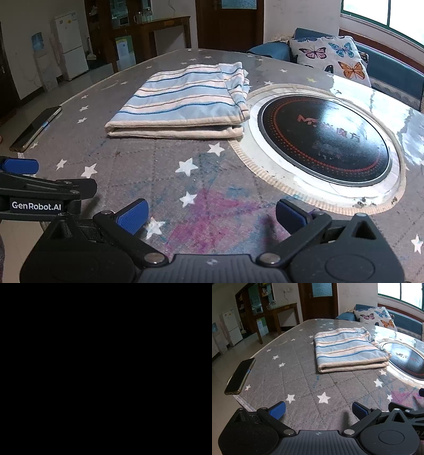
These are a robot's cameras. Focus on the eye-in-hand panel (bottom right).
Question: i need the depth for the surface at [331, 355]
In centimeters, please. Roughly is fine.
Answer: 27

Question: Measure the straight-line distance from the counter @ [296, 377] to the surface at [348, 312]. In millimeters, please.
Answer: 1677

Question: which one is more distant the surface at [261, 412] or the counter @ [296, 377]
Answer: counter @ [296, 377]

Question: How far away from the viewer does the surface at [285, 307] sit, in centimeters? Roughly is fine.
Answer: 181

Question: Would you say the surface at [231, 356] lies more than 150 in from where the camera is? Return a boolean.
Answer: False

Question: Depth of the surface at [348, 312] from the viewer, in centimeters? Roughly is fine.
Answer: 149

